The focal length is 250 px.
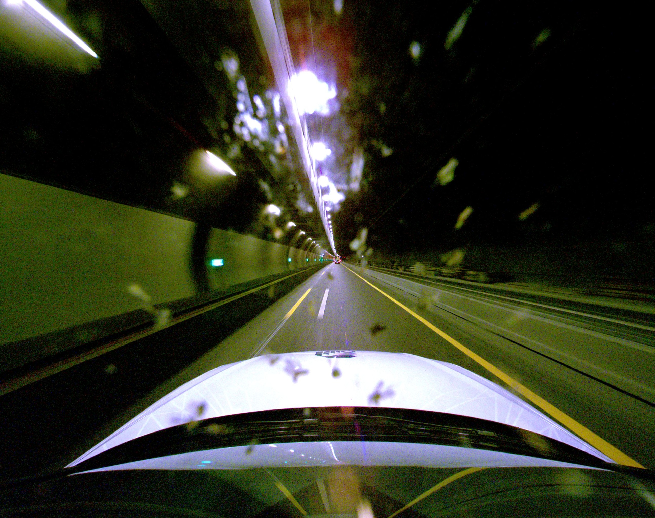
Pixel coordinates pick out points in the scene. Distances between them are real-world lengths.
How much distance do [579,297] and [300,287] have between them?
11821mm

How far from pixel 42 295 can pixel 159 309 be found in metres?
2.42

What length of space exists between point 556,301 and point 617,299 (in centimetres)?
200

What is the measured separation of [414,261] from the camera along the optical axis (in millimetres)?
33442

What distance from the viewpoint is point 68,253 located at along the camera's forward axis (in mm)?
5586

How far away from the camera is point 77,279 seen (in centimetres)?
575

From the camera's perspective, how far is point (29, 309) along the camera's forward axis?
4.77 meters

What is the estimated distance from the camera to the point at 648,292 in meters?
7.66

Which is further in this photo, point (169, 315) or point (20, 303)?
point (169, 315)

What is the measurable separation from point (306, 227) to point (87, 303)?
89.7 ft

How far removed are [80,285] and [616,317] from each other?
13319mm

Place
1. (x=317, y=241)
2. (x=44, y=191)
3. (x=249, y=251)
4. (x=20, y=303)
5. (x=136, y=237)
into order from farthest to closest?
1. (x=317, y=241)
2. (x=249, y=251)
3. (x=136, y=237)
4. (x=44, y=191)
5. (x=20, y=303)

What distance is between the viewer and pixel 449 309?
6.93 meters

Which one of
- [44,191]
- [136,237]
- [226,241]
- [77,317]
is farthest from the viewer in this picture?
[226,241]

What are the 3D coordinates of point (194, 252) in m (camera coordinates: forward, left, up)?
(10.51, 5.92, 0.21)

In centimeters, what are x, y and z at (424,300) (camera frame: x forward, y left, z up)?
(899, -338, -156)

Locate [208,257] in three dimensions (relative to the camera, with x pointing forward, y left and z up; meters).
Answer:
(11.81, 5.95, 0.01)

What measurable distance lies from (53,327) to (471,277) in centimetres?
1893

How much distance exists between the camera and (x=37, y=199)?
4901 millimetres

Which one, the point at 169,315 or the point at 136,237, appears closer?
the point at 169,315

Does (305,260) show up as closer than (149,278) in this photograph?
No

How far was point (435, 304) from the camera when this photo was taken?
26.2 feet

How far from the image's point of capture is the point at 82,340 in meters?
4.55
